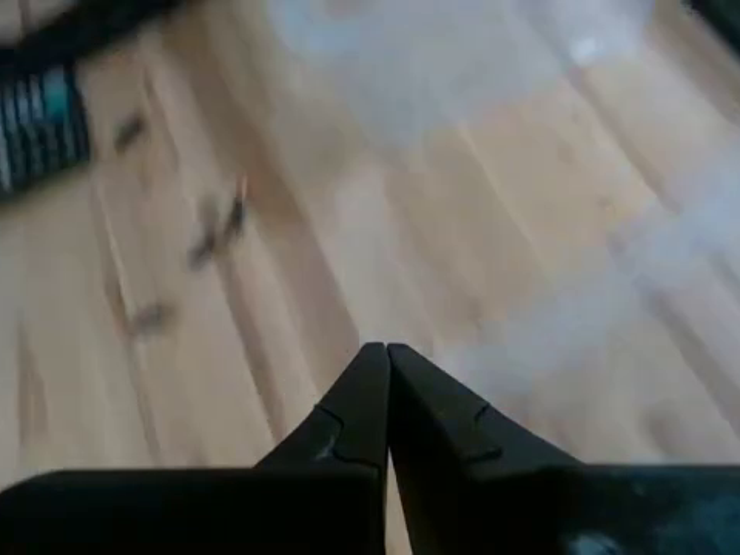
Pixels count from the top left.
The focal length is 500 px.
The camera sees the surface at [736, 381] at a depth of 30.3cm.
Of the surface at [460, 301] and the surface at [67, 25], the one farther from the camera is the surface at [67, 25].
Looking through the camera, the surface at [0, 449] is about 40.1cm away.
Checking the surface at [347, 30] against the surface at [469, 225], the farther from the camera turns out to be the surface at [347, 30].
